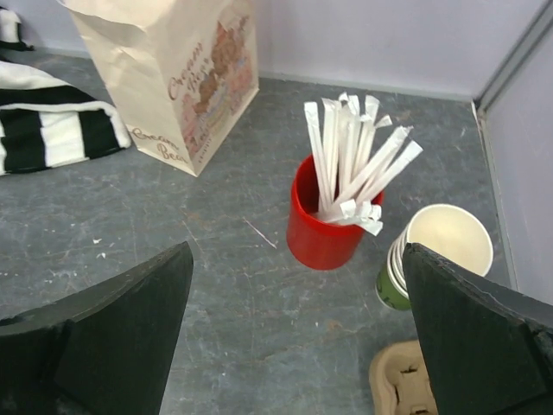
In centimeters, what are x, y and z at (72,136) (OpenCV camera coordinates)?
(-32.7, -11.5, 62.0)

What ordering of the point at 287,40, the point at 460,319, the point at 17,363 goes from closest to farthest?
the point at 17,363, the point at 460,319, the point at 287,40

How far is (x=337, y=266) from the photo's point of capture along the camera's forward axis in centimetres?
52.9

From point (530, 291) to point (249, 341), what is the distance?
426 mm

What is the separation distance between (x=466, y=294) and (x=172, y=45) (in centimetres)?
39.6

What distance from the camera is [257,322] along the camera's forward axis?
1.642 ft

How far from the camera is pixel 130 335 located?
9.9 cm

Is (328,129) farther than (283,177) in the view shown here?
No

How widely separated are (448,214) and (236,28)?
1.215 ft

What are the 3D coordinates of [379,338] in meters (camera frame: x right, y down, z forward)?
(0.139, 0.176, 0.492)

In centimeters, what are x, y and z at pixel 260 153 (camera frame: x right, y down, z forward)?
(-2.5, -8.9, 62.3)

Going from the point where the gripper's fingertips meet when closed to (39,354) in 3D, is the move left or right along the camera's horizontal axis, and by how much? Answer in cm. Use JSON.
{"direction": "left", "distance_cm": 4.8}

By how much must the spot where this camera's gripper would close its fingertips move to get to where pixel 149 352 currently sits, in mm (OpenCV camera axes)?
(-45, 25, -39)

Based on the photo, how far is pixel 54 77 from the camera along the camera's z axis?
68.7cm

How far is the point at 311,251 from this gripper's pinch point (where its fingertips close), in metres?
0.331

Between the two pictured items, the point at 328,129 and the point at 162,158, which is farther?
the point at 162,158

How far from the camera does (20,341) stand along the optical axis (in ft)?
0.203

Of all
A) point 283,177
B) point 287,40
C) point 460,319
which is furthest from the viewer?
point 287,40

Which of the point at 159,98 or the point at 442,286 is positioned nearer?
the point at 442,286

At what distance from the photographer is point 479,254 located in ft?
1.218

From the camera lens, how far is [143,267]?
4.64 inches

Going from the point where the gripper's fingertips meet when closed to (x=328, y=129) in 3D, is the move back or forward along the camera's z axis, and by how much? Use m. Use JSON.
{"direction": "forward", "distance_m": 0.270}

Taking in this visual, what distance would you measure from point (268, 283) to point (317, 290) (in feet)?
0.228

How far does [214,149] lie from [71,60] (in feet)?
1.108

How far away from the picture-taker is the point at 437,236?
15.20 inches

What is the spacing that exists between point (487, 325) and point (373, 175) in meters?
0.351

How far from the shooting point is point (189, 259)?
0.152 m
